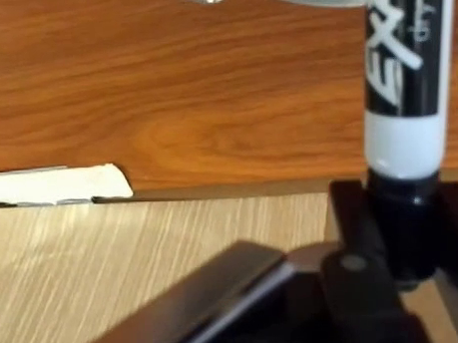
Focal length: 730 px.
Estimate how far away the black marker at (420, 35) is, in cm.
13.7
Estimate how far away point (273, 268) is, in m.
0.125
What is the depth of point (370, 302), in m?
0.112
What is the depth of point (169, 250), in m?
0.355
